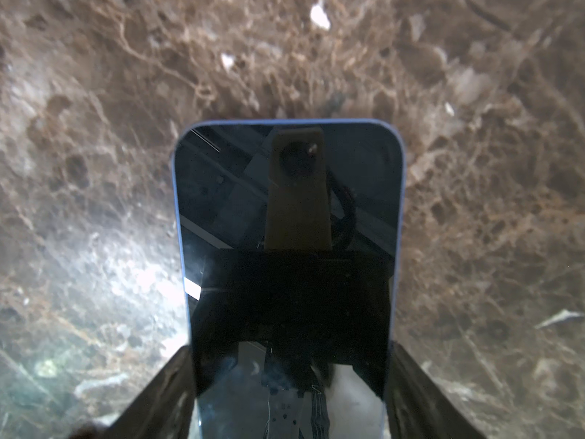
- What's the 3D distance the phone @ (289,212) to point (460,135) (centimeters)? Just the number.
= 6.2
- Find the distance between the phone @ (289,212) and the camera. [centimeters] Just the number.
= 8.4
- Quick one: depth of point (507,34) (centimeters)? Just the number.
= 7.7
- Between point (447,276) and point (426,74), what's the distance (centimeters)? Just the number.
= 6.7
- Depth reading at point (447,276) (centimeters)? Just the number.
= 9.2
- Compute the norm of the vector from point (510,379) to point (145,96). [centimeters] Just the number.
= 17.1
